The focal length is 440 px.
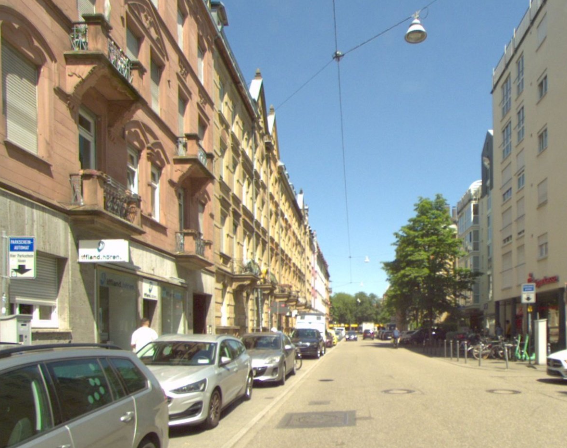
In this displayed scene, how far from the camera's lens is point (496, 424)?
6.15 m

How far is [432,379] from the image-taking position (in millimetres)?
12518

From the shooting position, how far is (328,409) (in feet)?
27.3

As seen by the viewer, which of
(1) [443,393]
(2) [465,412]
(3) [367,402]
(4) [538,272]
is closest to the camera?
(2) [465,412]

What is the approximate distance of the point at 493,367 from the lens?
50.8ft

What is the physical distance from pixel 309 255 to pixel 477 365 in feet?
155

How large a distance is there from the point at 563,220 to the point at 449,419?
1650 cm

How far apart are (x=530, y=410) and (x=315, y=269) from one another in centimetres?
6755

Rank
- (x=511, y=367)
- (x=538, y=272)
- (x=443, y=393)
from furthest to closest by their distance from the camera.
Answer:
(x=538, y=272)
(x=511, y=367)
(x=443, y=393)

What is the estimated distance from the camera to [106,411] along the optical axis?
11.8 feet

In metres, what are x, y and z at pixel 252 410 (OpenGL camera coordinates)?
(-0.65, -3.75, -8.51)

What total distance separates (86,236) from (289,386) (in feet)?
20.8

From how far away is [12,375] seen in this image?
9.55 feet

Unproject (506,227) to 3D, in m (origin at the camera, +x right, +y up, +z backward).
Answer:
(14.31, -0.01, -27.15)

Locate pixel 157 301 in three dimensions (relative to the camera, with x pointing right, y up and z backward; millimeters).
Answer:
(-4728, -3010, -17404)

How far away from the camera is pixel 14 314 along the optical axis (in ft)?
31.4

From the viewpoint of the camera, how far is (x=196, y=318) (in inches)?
796

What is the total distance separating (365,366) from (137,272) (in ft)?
31.1

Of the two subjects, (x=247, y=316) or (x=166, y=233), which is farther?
(x=247, y=316)

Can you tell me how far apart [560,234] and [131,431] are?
21264mm

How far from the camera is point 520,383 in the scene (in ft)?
36.5

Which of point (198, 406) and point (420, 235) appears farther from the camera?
point (420, 235)

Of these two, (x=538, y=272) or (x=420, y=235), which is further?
(x=420, y=235)
